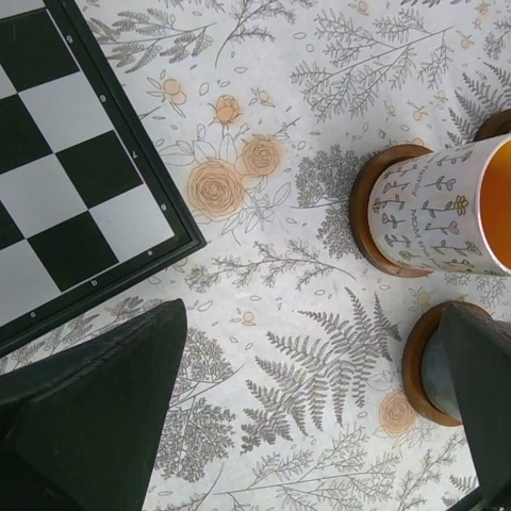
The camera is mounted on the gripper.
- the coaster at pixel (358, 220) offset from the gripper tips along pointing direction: 17.0 cm
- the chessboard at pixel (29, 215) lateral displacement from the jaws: 15.9 cm left
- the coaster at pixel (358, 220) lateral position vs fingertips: 3.0 cm right
